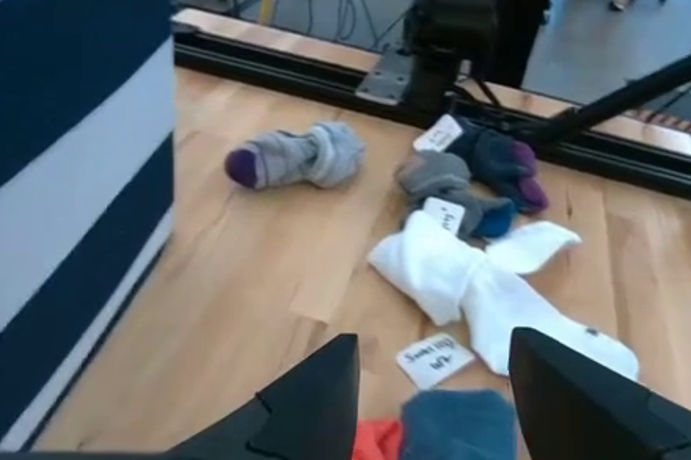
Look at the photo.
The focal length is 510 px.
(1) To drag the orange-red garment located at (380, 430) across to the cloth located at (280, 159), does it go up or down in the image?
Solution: up
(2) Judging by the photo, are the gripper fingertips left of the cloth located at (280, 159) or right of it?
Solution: right
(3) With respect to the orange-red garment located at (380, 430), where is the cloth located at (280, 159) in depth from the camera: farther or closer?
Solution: farther
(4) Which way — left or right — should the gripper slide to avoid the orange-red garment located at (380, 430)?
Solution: right
